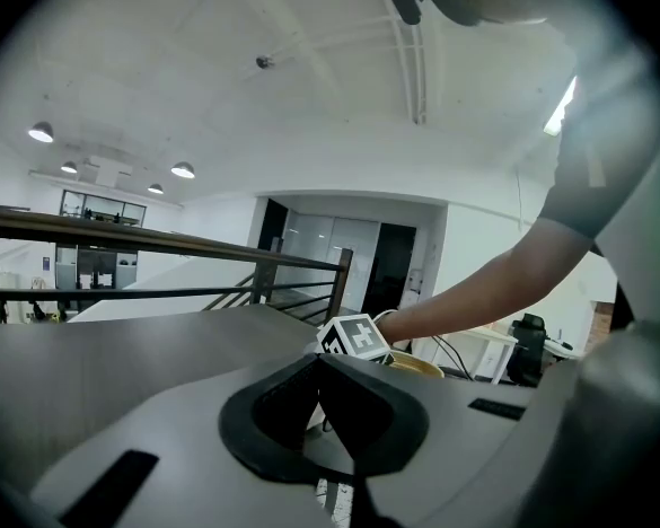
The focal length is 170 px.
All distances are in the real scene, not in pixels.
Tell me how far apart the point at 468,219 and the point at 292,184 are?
9.229 ft

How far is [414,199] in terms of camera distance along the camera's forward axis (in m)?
2.225

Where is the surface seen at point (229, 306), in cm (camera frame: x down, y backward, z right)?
(67.8, -243.3, -160.5)

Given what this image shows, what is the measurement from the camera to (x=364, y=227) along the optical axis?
14.575 feet

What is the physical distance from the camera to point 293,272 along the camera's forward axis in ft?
16.497

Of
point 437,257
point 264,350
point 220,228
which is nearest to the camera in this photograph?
point 264,350

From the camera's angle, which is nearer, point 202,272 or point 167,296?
point 167,296

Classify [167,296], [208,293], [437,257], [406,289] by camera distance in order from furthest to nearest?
[406,289]
[437,257]
[208,293]
[167,296]

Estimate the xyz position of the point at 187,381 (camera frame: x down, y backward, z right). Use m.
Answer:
(0.244, -0.240, -0.290)

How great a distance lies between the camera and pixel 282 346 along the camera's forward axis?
505 millimetres

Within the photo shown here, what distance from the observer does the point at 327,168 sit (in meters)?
2.662

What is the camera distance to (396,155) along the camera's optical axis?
2234 millimetres

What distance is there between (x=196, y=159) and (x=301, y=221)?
3.579 m

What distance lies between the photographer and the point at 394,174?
224.4 cm

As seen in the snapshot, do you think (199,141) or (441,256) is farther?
(199,141)

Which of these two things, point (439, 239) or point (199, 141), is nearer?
point (439, 239)

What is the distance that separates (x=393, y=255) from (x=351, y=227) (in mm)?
1333

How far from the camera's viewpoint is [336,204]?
4.500 metres

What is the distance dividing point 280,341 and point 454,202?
8.264ft

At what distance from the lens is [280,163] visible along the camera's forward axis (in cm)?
305.1

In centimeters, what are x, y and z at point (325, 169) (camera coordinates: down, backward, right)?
(-158.6, -267.5, -6.1)

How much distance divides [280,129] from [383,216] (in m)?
3.039

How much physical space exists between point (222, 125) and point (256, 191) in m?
1.662
